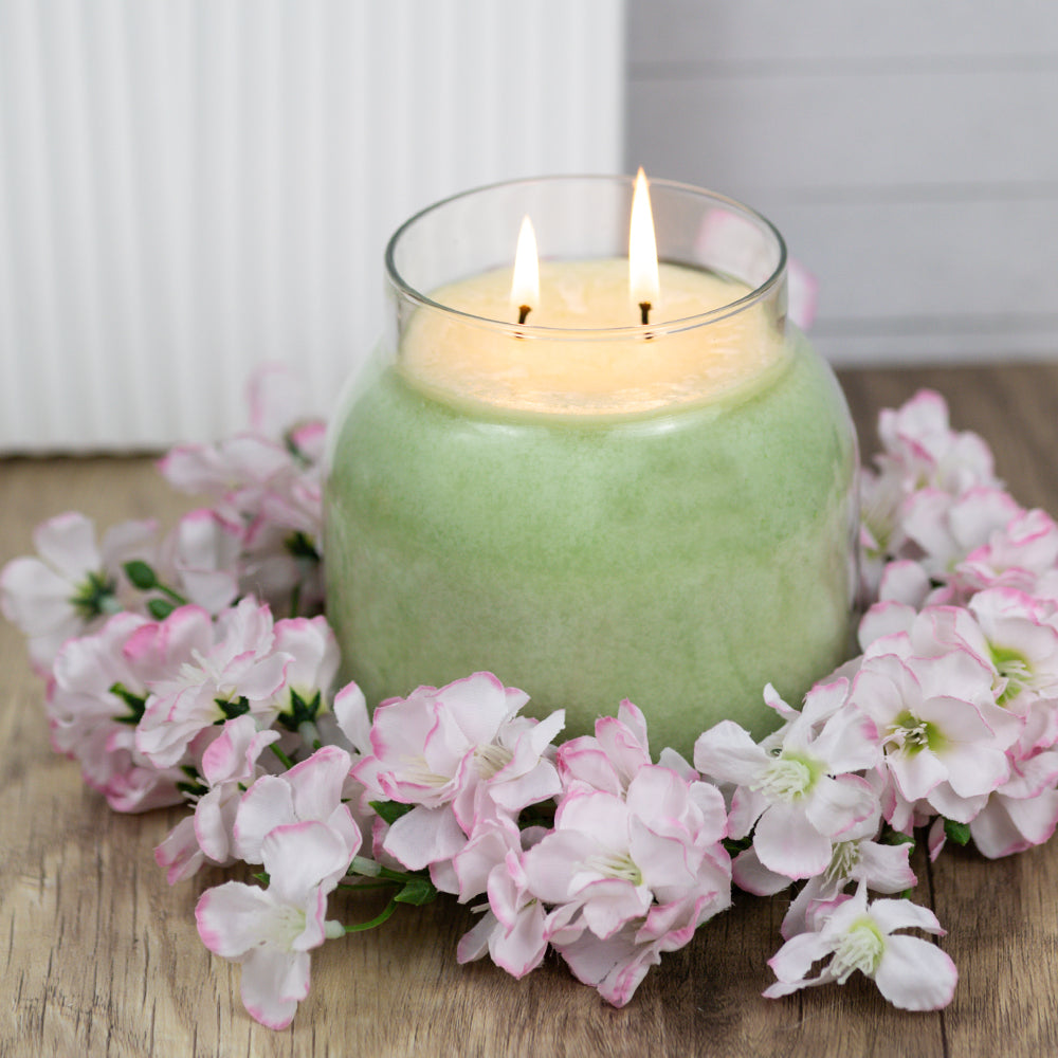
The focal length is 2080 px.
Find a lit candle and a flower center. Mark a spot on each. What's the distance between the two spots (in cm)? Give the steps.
Lit candle: at (593, 470), depth: about 48.7 cm
Flower center: at (1010, 673), depth: about 51.4 cm
Gap across the image: about 11.5 cm
Depth gap = 51.4 - 48.7 = 2.7 cm
Straight-line distance = sqrt(gap across the image^2 + depth gap^2) = sqrt(11.5^2 + 2.7^2) = 11.8 cm
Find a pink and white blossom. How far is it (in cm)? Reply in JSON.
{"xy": [457, 762], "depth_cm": 48.3}
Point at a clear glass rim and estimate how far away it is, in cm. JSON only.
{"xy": [595, 332], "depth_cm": 47.3}
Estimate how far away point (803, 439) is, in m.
0.511
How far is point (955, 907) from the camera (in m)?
0.505
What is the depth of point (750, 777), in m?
0.485
